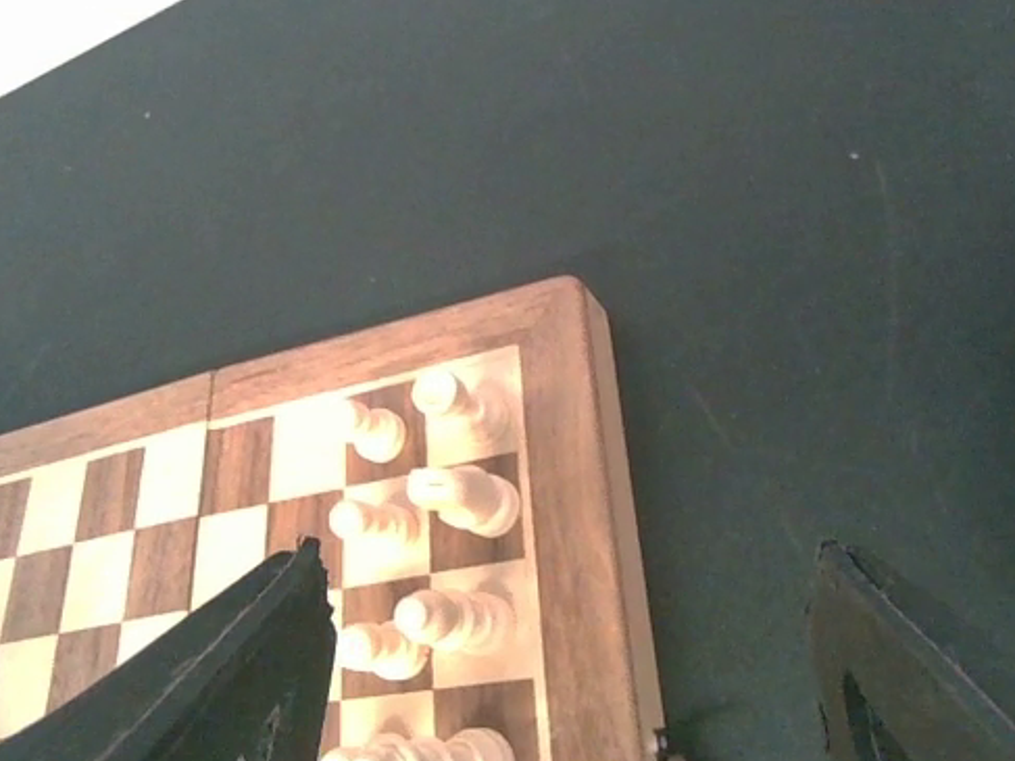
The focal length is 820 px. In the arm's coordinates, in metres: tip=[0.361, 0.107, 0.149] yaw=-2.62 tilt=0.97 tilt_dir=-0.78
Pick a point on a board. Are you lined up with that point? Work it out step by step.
Board: pixel (88, 526)
Where the gripper would land if lowered vertically: (764, 663)
Error right in the picture ≈ -0.230 m
Error up in the picture ≈ 0.049 m
Picture right, in the arm's axes = (cos(yaw), sin(yaw)) = (cos(-2.62), sin(-2.62)) = (-0.867, -0.498)
Picture up, in the arm's axes = (-sin(yaw), cos(yaw)) = (0.498, -0.867)
Move = error right · picture right + error up · picture up = -0.230 · (-0.867, -0.498) + 0.049 · (0.498, -0.867) = (0.224, 0.072) m
New position = tip + move = (0.361, 0.107) + (0.224, 0.072) = (0.585, 0.179) m
Distance to move = √(0.224² + 0.072²) = 0.235 m
Lined up (within 0.02 m)? 0.235 ≥ 0.02, so no
